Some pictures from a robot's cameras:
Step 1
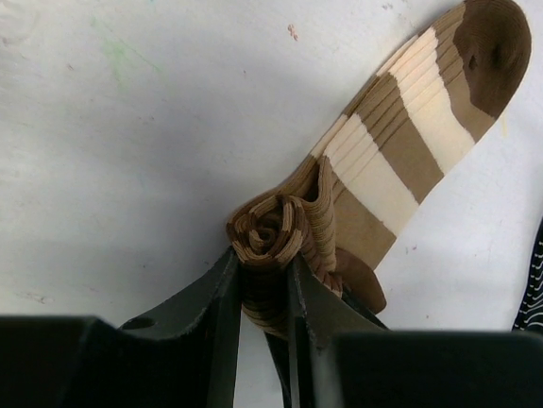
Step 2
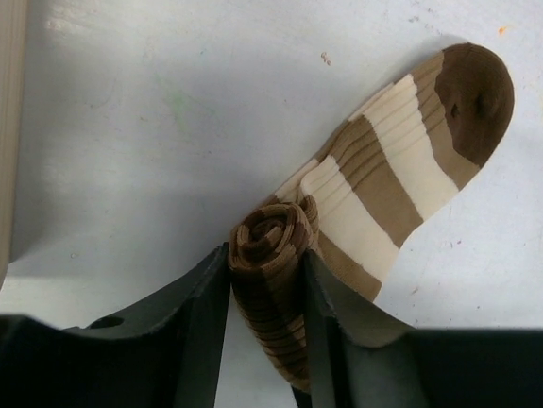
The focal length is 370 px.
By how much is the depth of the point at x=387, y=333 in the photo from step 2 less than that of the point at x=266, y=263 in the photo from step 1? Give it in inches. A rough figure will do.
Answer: 3 inches
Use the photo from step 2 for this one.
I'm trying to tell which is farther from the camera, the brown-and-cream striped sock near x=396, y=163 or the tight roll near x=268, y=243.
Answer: the brown-and-cream striped sock
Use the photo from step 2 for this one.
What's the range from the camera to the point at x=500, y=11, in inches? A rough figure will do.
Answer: 7 inches
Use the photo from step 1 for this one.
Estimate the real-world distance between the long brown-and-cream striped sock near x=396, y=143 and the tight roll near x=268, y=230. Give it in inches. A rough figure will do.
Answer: 3 inches
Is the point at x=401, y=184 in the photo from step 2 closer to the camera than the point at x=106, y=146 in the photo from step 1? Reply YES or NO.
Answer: NO
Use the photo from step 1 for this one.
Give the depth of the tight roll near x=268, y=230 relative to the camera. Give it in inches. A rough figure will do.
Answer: 6 inches
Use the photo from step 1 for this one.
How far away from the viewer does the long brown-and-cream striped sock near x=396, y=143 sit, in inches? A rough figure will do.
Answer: 7 inches
